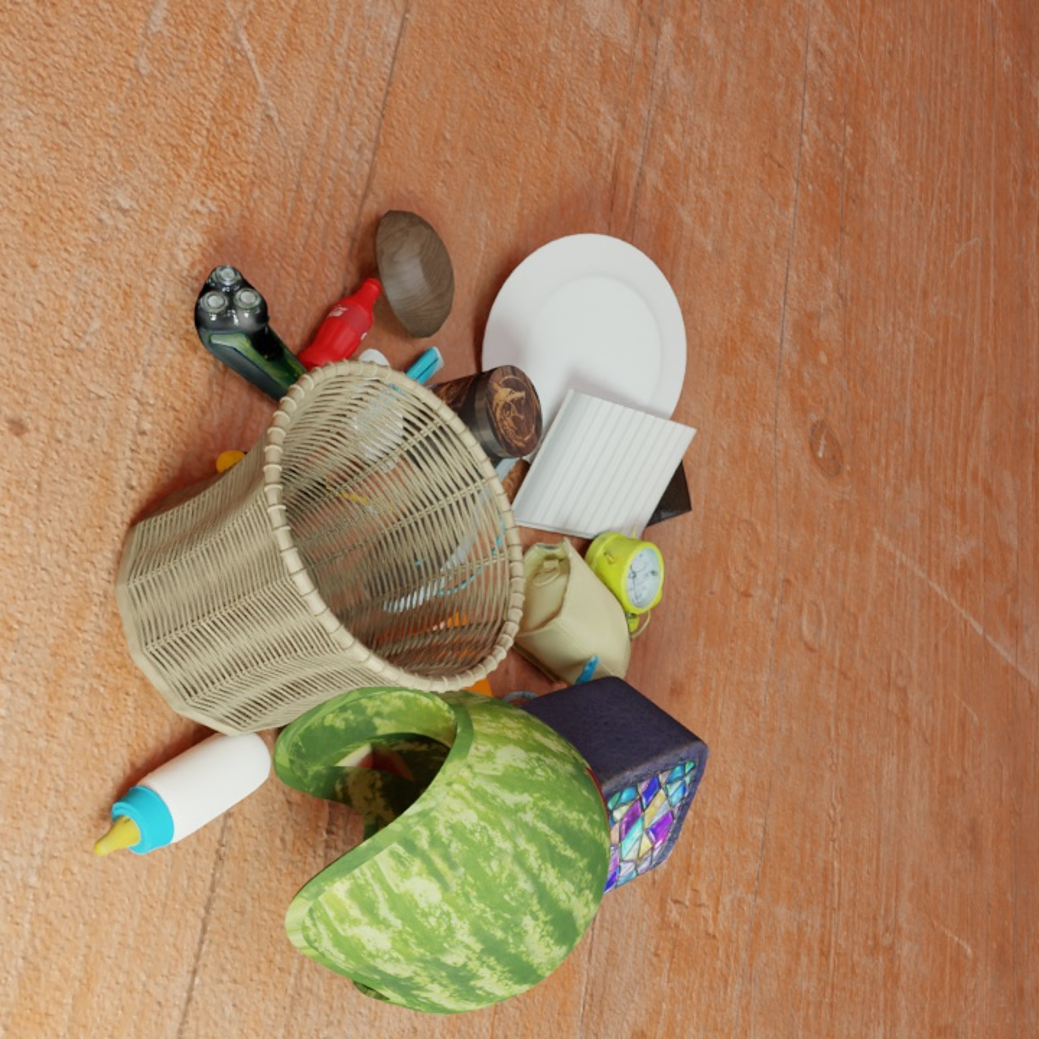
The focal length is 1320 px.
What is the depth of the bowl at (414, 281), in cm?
117.9
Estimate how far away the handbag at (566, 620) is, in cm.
127.9
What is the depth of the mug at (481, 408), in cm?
117.5
